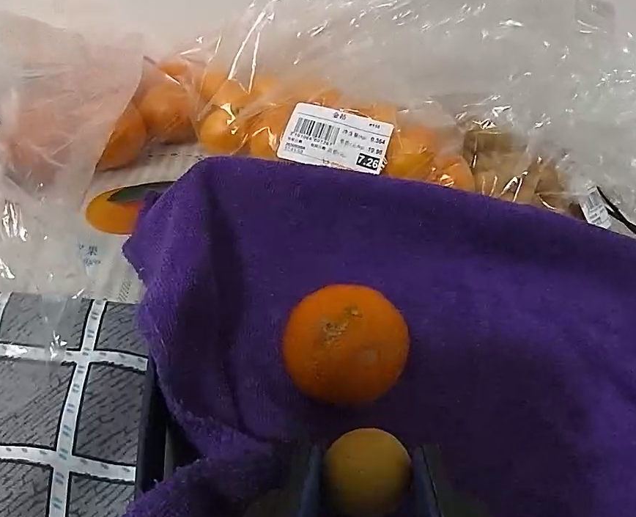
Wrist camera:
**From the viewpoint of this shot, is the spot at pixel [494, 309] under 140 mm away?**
No.

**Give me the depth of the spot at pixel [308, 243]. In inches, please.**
Close to 7.5 in.

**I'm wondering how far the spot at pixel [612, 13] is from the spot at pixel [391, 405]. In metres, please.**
The distance is about 0.358 m.

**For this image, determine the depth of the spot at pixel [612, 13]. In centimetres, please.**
Looks like 27.4 cm.

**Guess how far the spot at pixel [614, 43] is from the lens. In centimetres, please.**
Roughly 27.7 cm from the viewpoint.

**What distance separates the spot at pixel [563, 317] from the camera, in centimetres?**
Somewhere near 20.7 cm.

